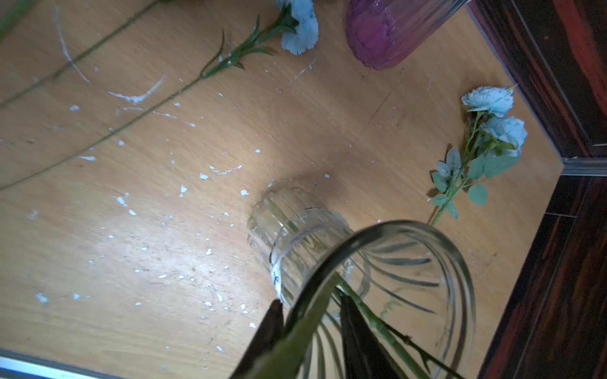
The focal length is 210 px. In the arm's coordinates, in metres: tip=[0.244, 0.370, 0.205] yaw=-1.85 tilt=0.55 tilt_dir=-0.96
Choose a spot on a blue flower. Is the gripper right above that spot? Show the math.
Blue flower: pixel (492, 99)
Spot straight below the gripper: (256, 226)
Gap right in the image ≈ 0.387 m
Gap up in the image ≈ 0.179 m
Image right, in the arm's axes = (cos(yaw), sin(yaw)) = (cos(-1.85), sin(-1.85)) = (-0.276, -0.961)
Image up, in the arm's axes = (-sin(yaw), cos(yaw)) = (0.961, -0.276)
Move = gap right × image right + gap up × image up = 0.387 × (-0.276, -0.961) + 0.179 × (0.961, -0.276) = (0.065, -0.421) m
New position = tip + move = (0.244, 0.370) + (0.065, -0.421) = (0.309, -0.051) m
Distance to move = √(0.065² + (-0.421)²) = 0.426 m
Lined up (within 0.02 m)? 0.426 ≥ 0.02, so no
